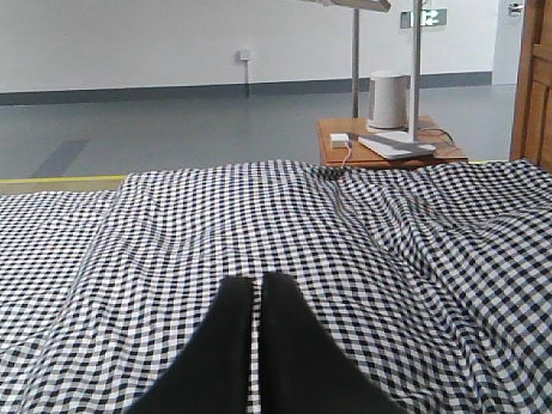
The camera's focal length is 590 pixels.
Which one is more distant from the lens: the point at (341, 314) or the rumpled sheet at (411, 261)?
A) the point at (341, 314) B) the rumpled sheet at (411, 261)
B) the rumpled sheet at (411, 261)
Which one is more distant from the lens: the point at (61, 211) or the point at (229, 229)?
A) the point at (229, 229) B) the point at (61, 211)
B) the point at (61, 211)
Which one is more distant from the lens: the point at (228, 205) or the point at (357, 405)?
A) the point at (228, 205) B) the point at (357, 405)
A) the point at (228, 205)
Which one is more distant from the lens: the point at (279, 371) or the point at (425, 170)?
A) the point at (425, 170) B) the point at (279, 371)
A) the point at (425, 170)
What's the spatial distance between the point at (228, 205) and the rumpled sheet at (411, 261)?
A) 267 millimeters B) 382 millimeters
B) 382 millimeters
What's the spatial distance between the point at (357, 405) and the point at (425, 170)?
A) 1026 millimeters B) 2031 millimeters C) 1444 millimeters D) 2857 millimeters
C) 1444 millimeters
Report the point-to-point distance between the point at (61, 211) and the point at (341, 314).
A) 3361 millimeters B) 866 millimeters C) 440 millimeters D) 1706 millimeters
B) 866 millimeters
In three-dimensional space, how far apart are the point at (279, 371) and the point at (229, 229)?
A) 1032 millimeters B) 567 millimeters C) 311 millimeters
A) 1032 millimeters
